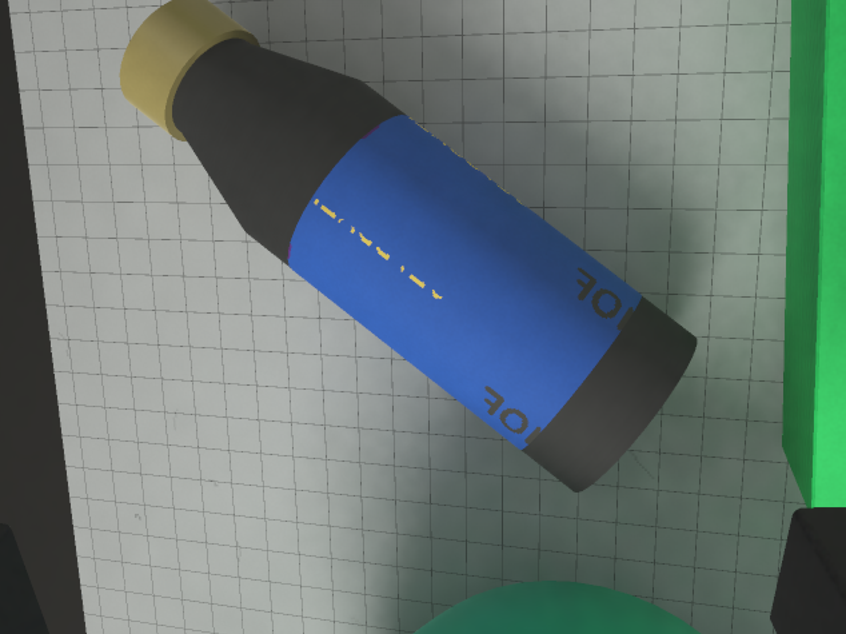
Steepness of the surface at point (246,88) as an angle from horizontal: 34 deg
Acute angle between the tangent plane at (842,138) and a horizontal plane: 0 deg
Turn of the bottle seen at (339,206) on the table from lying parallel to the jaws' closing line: 37 deg
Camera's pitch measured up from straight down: 22 deg
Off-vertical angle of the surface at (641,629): 12 deg
